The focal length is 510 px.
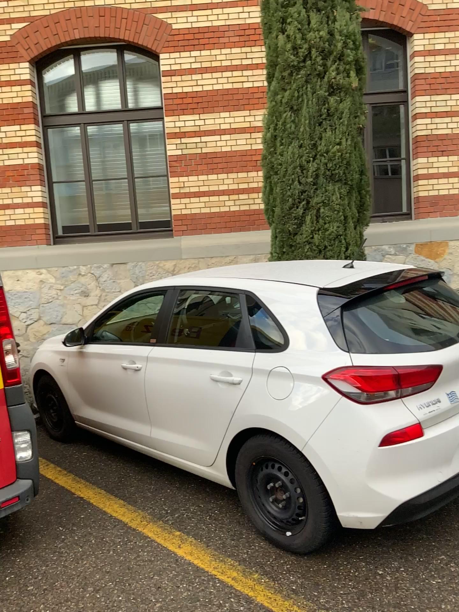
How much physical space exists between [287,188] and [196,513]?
3.10 meters

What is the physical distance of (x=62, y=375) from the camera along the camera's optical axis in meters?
4.37

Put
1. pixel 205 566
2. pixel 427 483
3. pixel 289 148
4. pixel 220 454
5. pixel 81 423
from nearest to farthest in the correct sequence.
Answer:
pixel 427 483
pixel 205 566
pixel 220 454
pixel 81 423
pixel 289 148

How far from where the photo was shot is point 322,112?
4793 mm

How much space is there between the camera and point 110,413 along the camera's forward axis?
3896 mm

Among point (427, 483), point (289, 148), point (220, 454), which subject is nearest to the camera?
point (427, 483)

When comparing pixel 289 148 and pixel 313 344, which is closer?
pixel 313 344

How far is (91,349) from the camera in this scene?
3957mm

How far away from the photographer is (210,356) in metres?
3.00

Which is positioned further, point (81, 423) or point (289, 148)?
point (289, 148)

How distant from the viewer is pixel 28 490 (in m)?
2.81

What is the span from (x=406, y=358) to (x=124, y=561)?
5.89 feet

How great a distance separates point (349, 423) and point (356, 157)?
327cm

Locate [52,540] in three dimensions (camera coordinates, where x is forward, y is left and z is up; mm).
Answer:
(2943, 1016, -1393)

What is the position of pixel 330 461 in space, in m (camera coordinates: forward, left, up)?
(2.38, -0.47, -0.76)

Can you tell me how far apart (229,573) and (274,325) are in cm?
126

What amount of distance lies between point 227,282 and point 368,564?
5.50 feet

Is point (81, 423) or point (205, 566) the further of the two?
point (81, 423)

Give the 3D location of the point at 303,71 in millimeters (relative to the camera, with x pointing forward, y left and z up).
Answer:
(4742, -700, 2119)

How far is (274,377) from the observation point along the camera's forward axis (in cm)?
264

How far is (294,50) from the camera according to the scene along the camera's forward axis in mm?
4750

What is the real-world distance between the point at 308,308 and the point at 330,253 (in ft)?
7.81

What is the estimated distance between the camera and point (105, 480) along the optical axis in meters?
3.63
